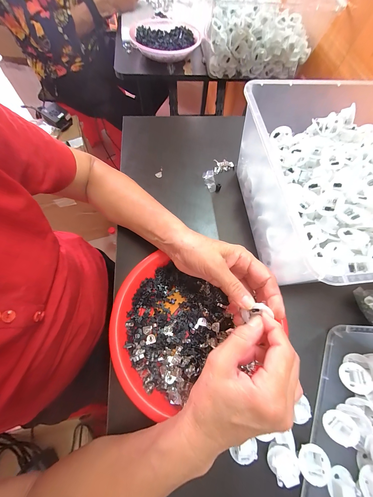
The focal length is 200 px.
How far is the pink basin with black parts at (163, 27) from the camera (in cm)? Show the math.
Endpoints: (129, 30), (200, 44)
Actual size ≈ 19.6 cm
Apparent size = √((200 − 129)² + (44 − 30)²) = 72 px
Depth = focal length × actual size / apparent size = 200 × 19.6 / 72 = 54.4 cm
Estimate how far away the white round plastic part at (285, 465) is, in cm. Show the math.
Endpoints: (273, 442), (290, 488)
Actual size ≈ 5.5 cm
Apparent size = √((290 − 273)² + (488 − 442)²) = 49 px
Depth = focal length × actual size / apparent size = 200 × 5.5 / 49 = 22.4 cm
